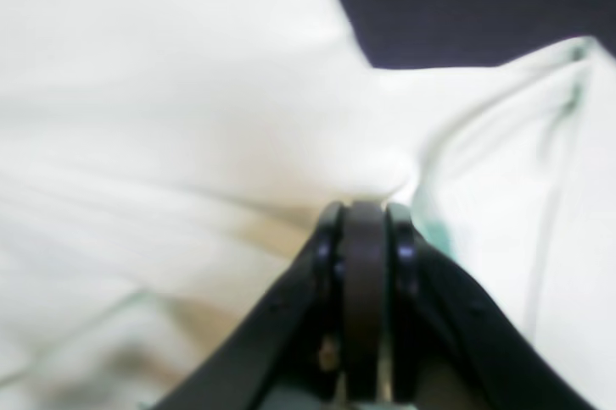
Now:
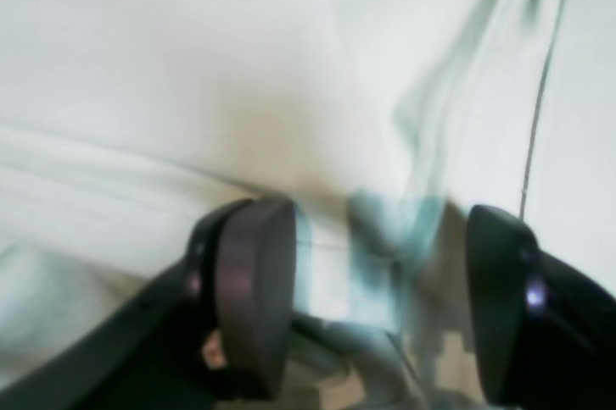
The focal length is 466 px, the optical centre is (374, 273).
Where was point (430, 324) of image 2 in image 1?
hidden
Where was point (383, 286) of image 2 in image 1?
hidden
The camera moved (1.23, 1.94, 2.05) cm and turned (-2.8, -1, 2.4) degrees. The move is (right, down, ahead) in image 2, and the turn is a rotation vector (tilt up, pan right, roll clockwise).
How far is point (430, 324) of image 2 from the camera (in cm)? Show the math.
In image 1: hidden, so can't triangulate
Estimated depth ≈ 12.5 cm
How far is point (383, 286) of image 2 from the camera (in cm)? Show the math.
In image 1: hidden, so can't triangulate
Estimated depth ≈ 12.5 cm
